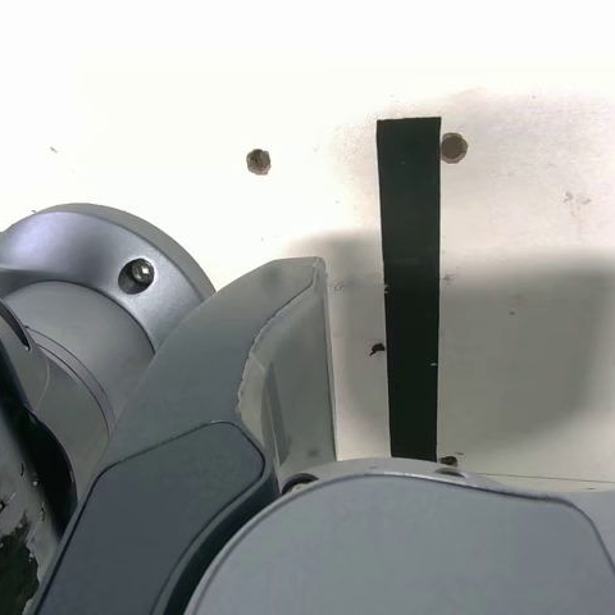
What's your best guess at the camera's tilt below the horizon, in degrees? 59
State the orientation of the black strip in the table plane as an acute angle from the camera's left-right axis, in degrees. 84
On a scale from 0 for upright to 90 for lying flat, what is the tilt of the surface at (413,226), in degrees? 90
